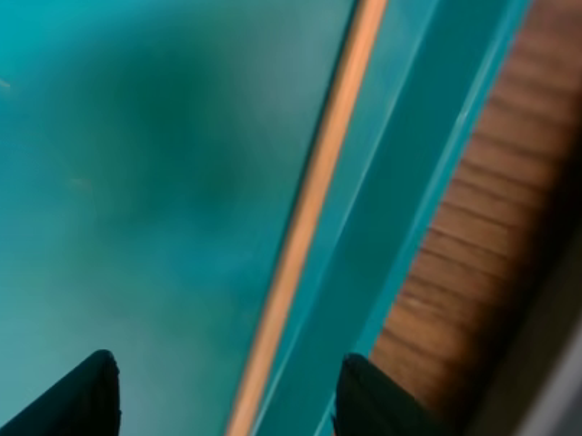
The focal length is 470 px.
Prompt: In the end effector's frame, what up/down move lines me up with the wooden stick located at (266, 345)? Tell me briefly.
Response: It's 1.1 inches down.

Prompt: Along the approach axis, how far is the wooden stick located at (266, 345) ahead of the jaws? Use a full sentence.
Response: The remaining forward travel before the fingers are even with the wooden stick located at (266, 345) is 1.6 inches.

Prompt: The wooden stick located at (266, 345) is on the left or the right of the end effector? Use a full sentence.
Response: The wooden stick located at (266, 345) is positioned to the gripper's right.

